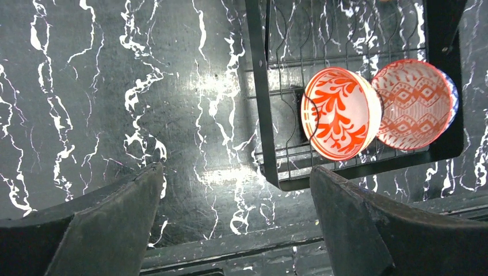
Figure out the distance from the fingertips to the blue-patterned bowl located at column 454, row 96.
28.4 cm
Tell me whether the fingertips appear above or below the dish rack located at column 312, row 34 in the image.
below
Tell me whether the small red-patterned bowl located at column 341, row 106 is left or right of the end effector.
right
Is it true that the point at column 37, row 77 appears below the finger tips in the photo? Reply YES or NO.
NO
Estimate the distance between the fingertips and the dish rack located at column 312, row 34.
29.6 cm
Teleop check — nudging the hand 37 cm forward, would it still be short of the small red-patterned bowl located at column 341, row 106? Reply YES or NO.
NO
